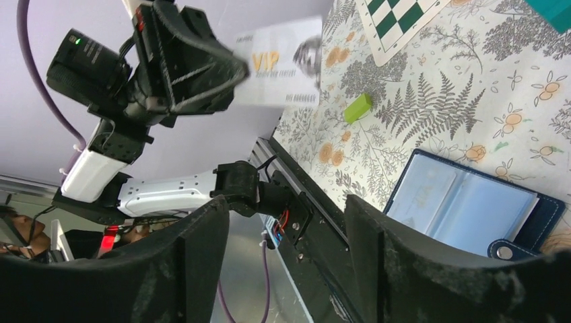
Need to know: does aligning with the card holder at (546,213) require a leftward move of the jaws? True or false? false
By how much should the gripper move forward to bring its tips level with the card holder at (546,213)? 1.3 inches
